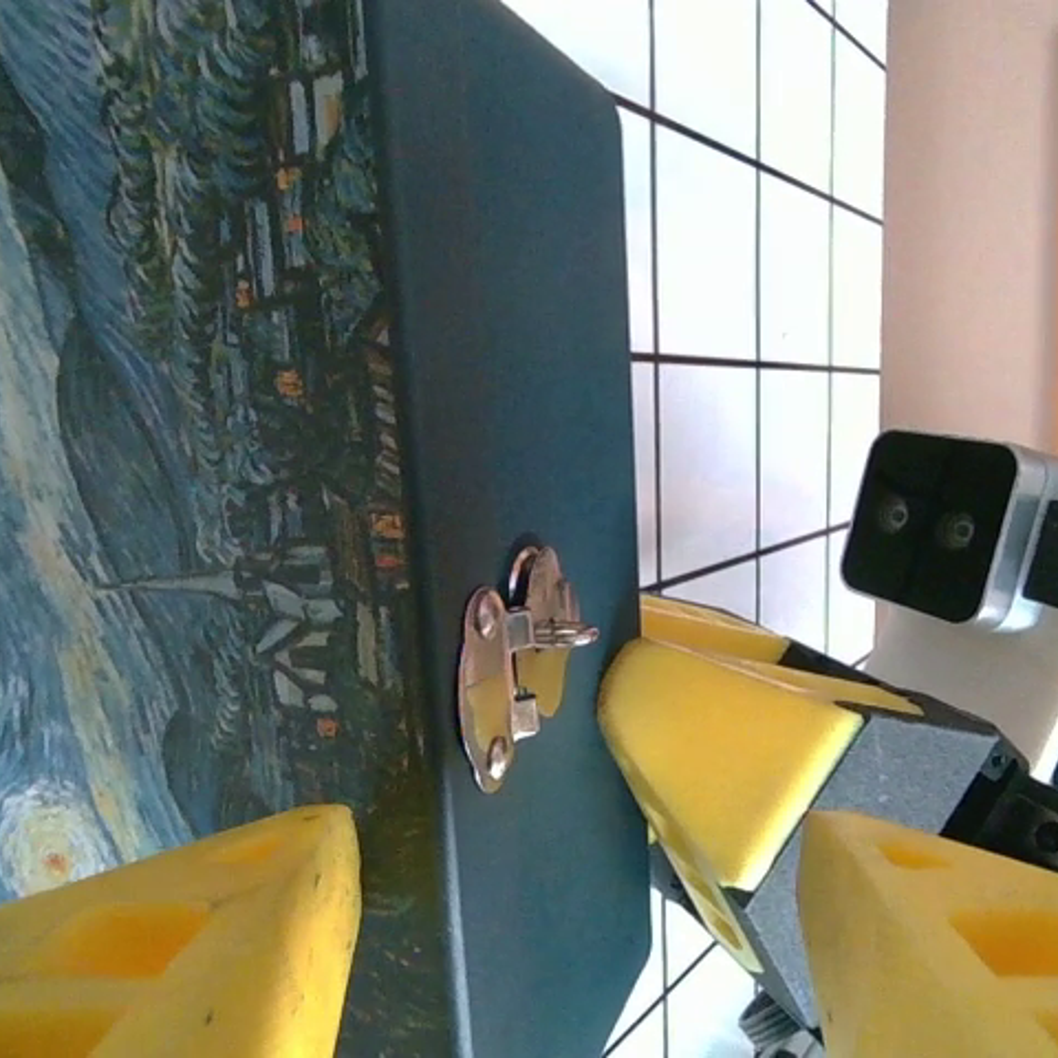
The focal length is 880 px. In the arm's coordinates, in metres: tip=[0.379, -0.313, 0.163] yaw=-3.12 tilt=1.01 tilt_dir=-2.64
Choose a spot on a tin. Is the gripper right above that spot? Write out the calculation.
Tin: at (109, 439)
Where the gripper would land: (488, 824)
Error right in the image ≈ -0.025 m
Error up in the image ≈ 0.045 m
Image right, in the arm's axes = (cos(yaw), sin(yaw)) = (cos(-3.12), sin(-3.12)) = (-1.000, -0.022)
Image up, in the arm's axes = (-sin(yaw), cos(yaw)) = (0.022, -1.000)
Move = error right × image right + error up × image up = -0.025 × (-1.000, -0.022) + 0.045 × (0.022, -1.000) = (0.026, -0.044) m
Target = tip + move = (0.379, -0.313) + (0.026, -0.044) = (0.405, -0.357) m
Distance to move = √(0.026² + (-0.044)²) = 0.051 m
Lined up (within 0.02 m)? 0.051 ≥ 0.02, so no
